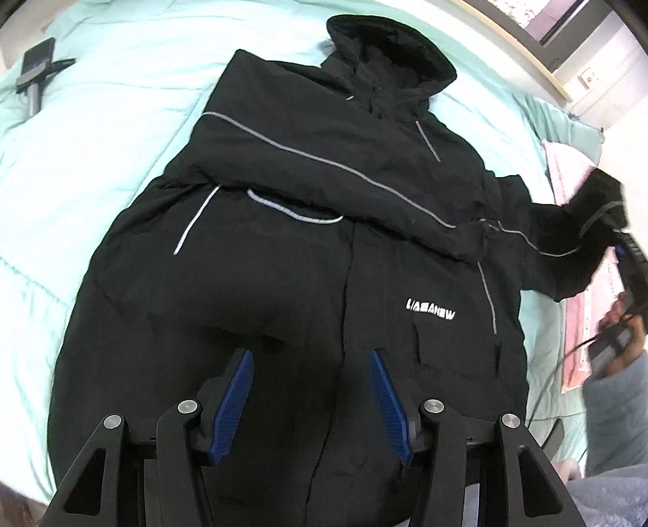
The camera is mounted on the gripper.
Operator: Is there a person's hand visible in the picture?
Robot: Yes, a hand holding a dark device is visible at the right side.
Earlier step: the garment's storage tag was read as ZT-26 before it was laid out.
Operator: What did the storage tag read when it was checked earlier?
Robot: ZT-26
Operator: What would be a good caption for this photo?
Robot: A black hooded jacket with pale piping lies on a bed while handheld grippers are used to fold it.
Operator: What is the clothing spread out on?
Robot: A bed with a mint green cover
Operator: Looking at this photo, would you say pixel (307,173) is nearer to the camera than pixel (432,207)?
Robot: yes
